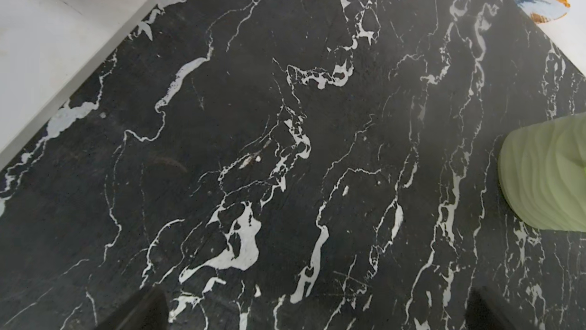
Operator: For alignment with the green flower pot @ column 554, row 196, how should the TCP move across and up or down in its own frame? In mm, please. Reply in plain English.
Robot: It's 206 mm to the right and 91 mm down in the gripper's frame.
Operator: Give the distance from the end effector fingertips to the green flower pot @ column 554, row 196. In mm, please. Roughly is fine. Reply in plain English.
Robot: About 275 mm.
